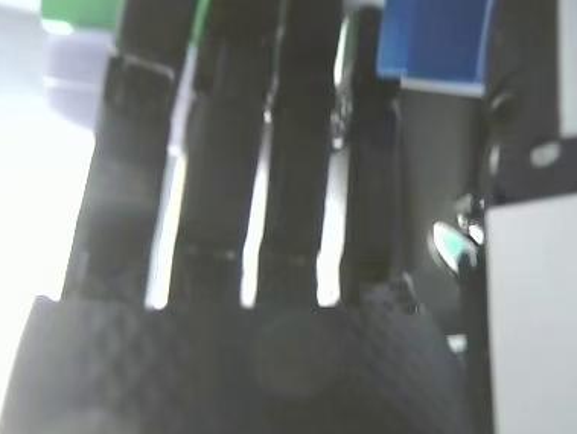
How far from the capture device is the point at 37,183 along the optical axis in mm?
528

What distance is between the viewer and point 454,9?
129 millimetres

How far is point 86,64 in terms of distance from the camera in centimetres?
20.7

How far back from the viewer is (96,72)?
0.674 ft

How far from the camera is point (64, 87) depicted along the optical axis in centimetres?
21.1
